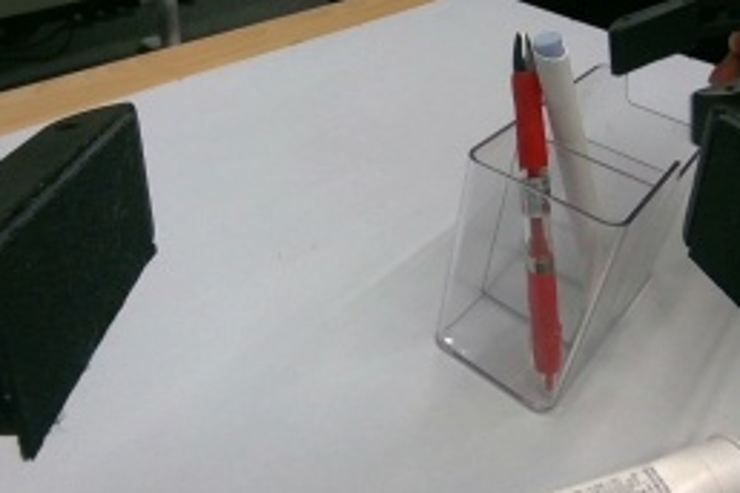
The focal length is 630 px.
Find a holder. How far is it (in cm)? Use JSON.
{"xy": [603, 225], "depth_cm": 20.4}
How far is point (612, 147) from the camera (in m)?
0.322
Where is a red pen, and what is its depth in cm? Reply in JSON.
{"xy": [526, 84], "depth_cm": 24.6}
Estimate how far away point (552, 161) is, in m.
0.266
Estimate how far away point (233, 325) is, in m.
0.290
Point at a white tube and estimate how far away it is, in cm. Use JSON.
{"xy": [709, 474], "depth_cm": 21.6}
